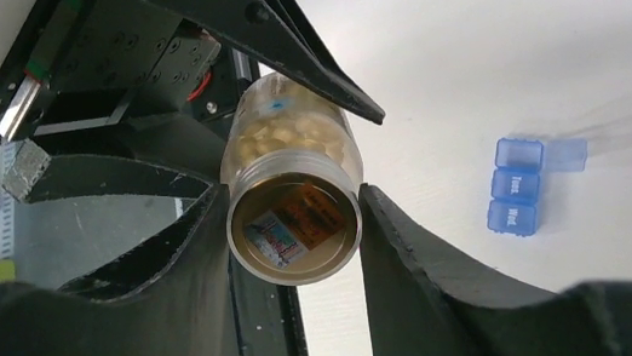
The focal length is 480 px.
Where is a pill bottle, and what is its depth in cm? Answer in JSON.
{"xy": [291, 171], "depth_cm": 13.6}
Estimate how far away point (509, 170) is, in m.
0.430
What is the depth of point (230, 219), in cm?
13.7
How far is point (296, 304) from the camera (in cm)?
8.3
